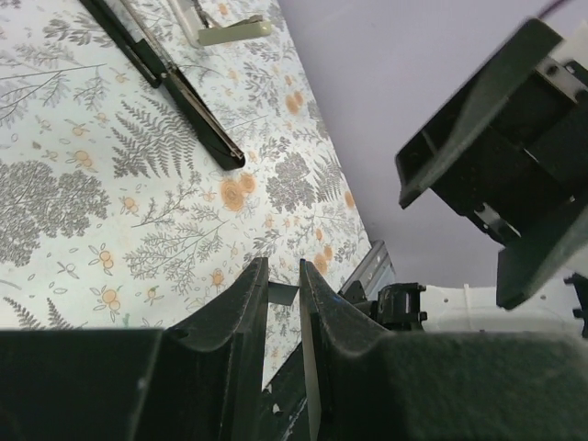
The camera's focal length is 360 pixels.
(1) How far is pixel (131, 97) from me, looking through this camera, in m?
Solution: About 0.393 m.
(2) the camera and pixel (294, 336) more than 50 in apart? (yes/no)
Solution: No.
